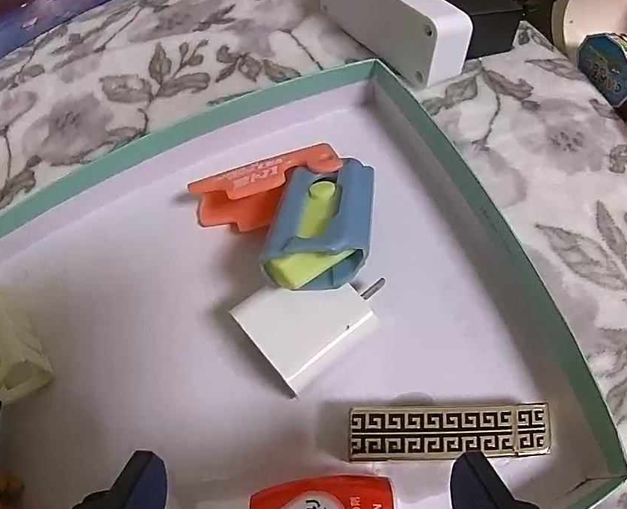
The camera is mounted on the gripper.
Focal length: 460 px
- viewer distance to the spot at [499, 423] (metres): 0.154
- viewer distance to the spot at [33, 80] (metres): 0.304
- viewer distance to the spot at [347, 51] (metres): 0.283
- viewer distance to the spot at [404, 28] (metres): 0.242
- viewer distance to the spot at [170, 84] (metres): 0.281
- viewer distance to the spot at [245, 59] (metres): 0.285
